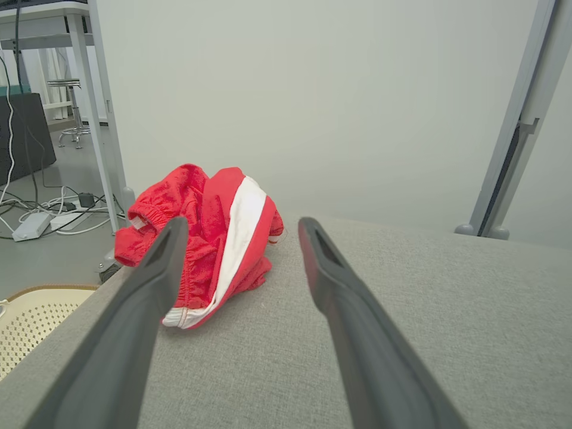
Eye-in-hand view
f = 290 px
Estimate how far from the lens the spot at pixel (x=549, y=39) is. About 23.8 inches
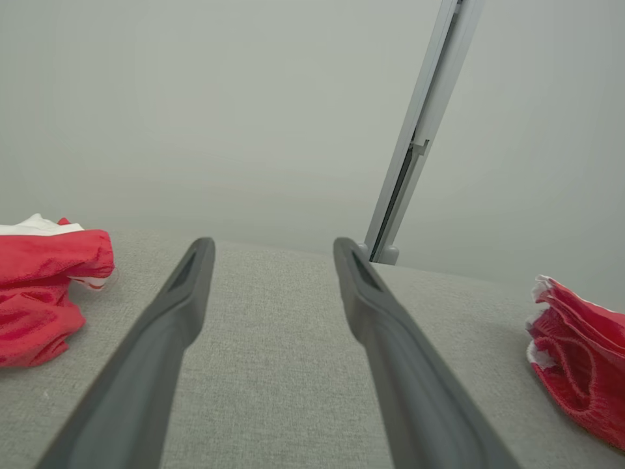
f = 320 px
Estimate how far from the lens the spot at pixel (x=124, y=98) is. About 22.9 inches
